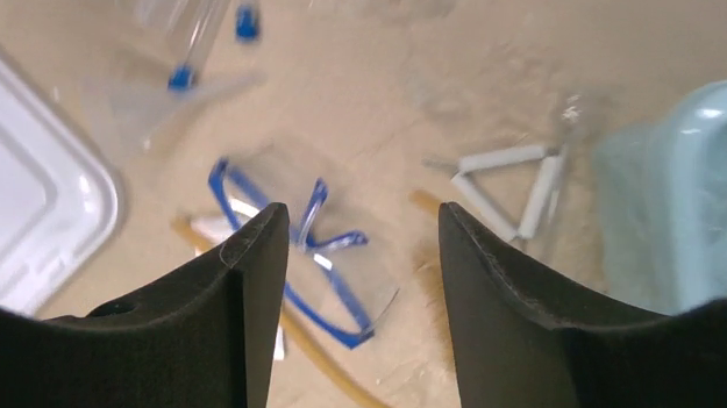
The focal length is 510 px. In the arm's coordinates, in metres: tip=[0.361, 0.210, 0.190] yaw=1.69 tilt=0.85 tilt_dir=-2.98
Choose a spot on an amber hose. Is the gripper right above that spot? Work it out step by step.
Amber hose: pixel (299, 334)
Where the gripper would land: (382, 170)
Gap right in the image ≈ -0.055 m
Gap up in the image ≈ -0.110 m
Image right, in the arm's axes = (cos(yaw), sin(yaw)) = (cos(1.69), sin(1.69)) = (-0.119, 0.993)
Image up, in the arm's axes = (-sin(yaw), cos(yaw)) = (-0.993, -0.119)
Move = gap right * image right + gap up * image up = -0.055 * (-0.119, 0.993) + (-0.110) * (-0.993, -0.119) = (0.116, -0.042) m
New position = tip + move = (0.361, 0.210) + (0.116, -0.042) = (0.477, 0.168) m
Length of the move = sqrt(0.116^2 + (-0.042)^2) = 0.123 m
Lined up (within 0.02 m)? 0.123 >= 0.02, so no
